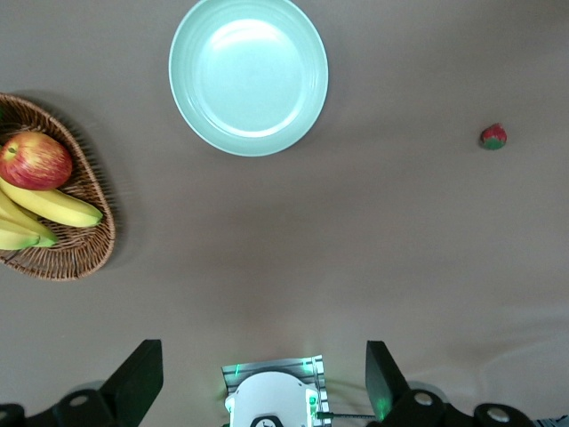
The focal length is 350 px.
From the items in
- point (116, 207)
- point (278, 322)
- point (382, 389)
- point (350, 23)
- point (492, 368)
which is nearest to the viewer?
point (382, 389)

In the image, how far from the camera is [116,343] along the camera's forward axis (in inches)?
24.88

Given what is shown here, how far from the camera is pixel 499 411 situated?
0.095 meters

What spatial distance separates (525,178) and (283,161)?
14.59 inches

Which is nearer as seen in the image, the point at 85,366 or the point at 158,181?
the point at 158,181

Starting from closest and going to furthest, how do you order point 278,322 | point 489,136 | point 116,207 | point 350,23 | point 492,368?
point 350,23, point 489,136, point 116,207, point 278,322, point 492,368

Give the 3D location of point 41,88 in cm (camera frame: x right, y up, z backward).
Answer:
(-32.1, 16.8, -44.6)

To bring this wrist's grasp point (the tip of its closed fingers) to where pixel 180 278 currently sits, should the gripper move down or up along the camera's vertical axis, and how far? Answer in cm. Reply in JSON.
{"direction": "down", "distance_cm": 4.1}

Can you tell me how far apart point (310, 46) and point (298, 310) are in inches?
16.49

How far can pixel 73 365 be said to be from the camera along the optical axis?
65.0 centimetres

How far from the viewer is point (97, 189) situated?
0.471 metres

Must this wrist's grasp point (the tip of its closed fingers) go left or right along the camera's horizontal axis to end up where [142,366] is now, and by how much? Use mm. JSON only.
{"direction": "left", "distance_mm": 44}

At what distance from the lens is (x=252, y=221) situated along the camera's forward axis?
0.535 m

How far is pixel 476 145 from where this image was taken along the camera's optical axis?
49.6 centimetres

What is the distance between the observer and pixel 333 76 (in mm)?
452

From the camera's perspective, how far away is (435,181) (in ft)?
1.698

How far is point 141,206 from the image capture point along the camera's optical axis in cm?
51.9

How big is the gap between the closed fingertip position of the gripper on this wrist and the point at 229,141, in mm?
351

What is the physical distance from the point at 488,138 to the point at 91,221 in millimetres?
564

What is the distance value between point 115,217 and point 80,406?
47.6 cm

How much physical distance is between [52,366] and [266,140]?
1.968ft

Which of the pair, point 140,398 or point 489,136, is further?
point 489,136

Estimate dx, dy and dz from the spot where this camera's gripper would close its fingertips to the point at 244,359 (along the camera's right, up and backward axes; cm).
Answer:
(-7.1, -21.0, -49.3)

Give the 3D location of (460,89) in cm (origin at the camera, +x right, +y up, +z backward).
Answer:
(23.4, 17.4, -46.4)

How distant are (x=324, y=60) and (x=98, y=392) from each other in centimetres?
41.4

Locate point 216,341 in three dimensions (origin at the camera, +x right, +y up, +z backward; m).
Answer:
(-0.131, -0.229, -0.636)
